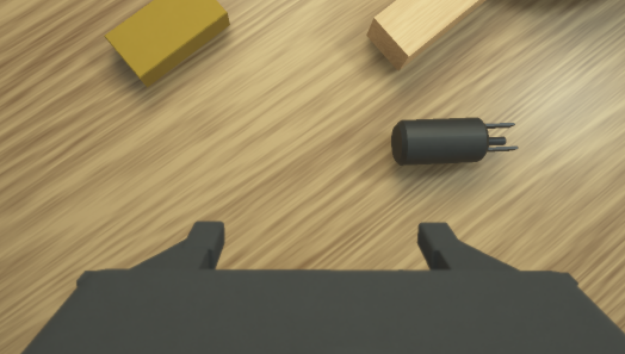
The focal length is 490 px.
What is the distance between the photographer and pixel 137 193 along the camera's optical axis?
0.26 metres

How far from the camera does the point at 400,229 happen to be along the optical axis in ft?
0.89

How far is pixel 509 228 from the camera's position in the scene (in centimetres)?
27.5

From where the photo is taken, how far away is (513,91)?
0.28 meters

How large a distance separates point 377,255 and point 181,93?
140 mm

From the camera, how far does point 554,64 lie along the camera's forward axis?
28.9 centimetres

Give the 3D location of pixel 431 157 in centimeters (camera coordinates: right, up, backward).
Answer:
(6.1, 1.0, -25.4)

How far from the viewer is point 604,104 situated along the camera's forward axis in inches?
11.35

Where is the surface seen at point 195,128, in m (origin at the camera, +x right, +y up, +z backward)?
(-0.065, 0.027, -0.270)

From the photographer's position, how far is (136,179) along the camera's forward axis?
265mm

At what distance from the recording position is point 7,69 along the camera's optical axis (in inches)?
10.51
